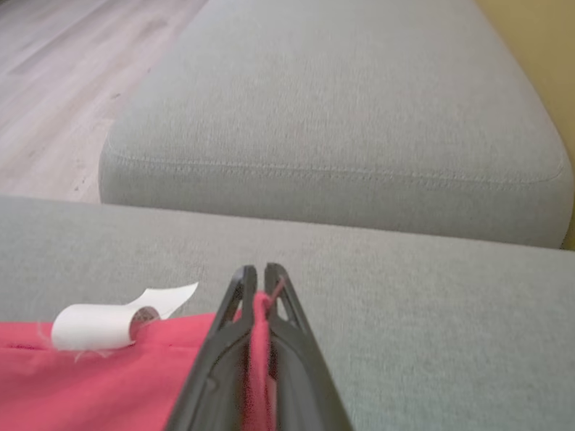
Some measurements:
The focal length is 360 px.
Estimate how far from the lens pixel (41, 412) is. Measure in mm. Approx. 150 mm
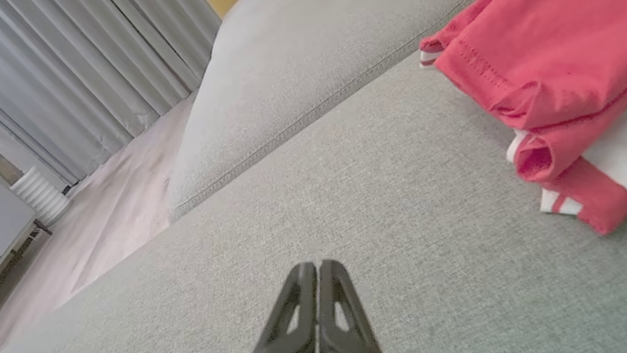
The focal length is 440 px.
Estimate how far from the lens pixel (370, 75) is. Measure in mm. Approx. 600 mm
